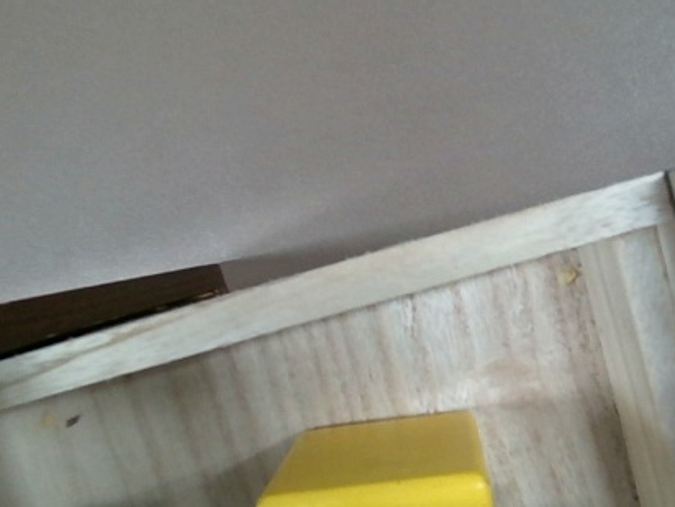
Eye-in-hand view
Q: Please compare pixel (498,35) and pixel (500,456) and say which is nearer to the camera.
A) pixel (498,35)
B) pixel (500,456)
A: B)
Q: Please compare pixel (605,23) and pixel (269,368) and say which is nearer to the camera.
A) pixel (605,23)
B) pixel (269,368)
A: B)
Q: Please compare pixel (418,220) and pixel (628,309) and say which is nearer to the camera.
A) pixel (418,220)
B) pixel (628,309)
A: B)
